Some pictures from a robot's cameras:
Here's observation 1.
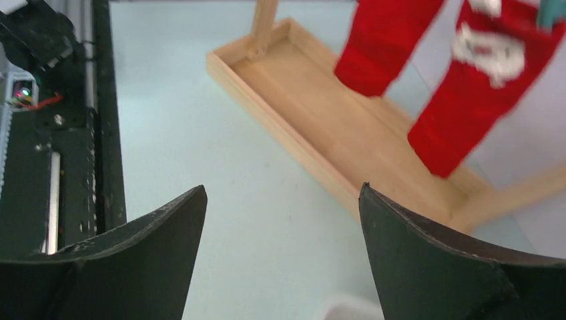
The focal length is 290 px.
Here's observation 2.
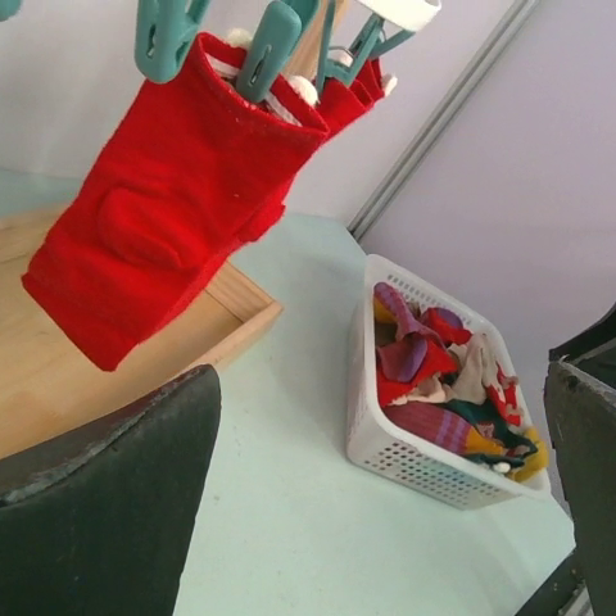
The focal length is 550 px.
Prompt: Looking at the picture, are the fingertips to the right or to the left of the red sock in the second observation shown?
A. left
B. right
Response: B. right

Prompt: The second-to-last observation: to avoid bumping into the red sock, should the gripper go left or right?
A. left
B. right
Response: A. left

